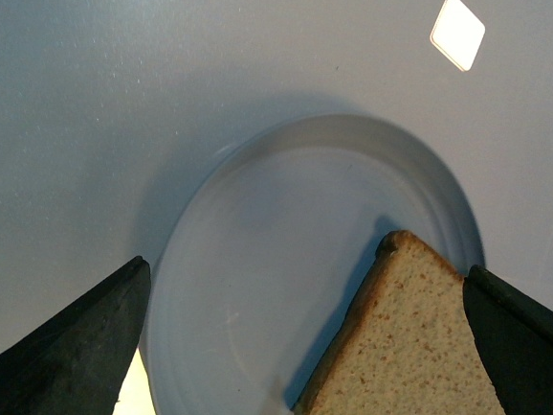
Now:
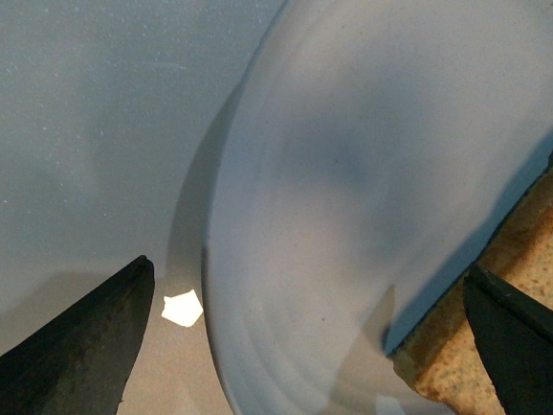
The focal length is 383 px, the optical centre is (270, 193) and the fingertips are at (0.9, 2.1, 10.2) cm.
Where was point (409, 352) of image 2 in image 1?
[301, 403]
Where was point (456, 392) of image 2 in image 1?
out of view
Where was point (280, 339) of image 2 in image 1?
[210, 409]
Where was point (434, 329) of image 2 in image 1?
[314, 383]
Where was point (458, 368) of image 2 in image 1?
[330, 408]
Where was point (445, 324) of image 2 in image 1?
[319, 379]
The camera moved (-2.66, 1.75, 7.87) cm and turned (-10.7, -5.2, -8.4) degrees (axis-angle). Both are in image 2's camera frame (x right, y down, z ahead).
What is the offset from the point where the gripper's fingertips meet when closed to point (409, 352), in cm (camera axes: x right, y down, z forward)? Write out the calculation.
In image 1: (301, 403)
Lens distortion: small
Without the rotation = (301, 403) rotated by (10.7, 5.2, 8.4) degrees = (308, 324)
Disparity in x = 308 − 409 = -101 px
Pixels from centre = 308 − 270 = 38 px
Depth = (focal length × move right − pixels from centre × move ahead) / disparity = (383 × (-2.66) − 38 × 7.87) / (-101) = (-1018.78 − 299.06) / (-101) = -1317.84 / (-101) = 13.0 cm
Right of the camera = (x − centre x) × depth / focal length = (409 − 270) × 13.0 / 383 = 4.7 cm
Down from the camera = (y − centre y) × depth / focal length = (352 − 193) × 13.0 / 383 = 5.4 cm
From the fingertips = (right, down, depth) − fingertips = (4.7, 5.4, 13.0) − (0.9, 2.1, 10.2) = (3.8, 3.3, 2.8) cm
Between the fingers? no
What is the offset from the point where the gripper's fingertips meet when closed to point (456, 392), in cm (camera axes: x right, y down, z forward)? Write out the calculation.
In image 1: out of view, so can't triangulate
Depth ≈ 12.2 cm
Right of the camera = (x − centre x) × depth / focal length = (456 − 270) × 12.2 / 383 = 5.9 cm
Down from the camera = (y − centre y) × depth / focal length = (392 − 193) × 12.2 / 383 = 6.3 cm
From the fingertips = (right, down, depth) − fingertips = (5.9, 6.3, 12.2) − (0.9, 2.1, 10.2) = (5.0, 4.2, 2.0) cm
Between the fingers? no
